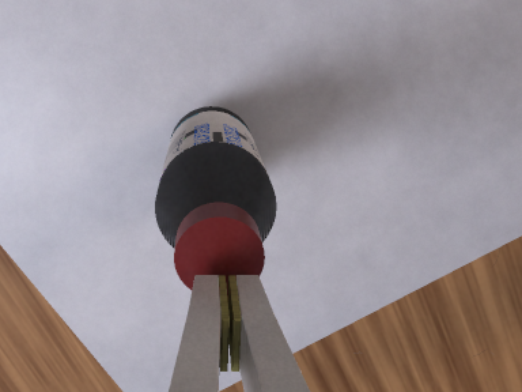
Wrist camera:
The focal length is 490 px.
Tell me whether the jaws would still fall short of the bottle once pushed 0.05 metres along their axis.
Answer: No.
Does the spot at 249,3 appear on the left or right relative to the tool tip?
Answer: Right.
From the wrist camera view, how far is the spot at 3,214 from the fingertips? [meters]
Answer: Approximately 0.202 metres.
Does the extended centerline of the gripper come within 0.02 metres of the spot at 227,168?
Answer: No.
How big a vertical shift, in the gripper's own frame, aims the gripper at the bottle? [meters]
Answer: Up 0.026 metres.
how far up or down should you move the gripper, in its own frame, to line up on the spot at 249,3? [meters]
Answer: Up 0.092 metres.
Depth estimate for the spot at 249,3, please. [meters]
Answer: Approximately 0.271 metres.
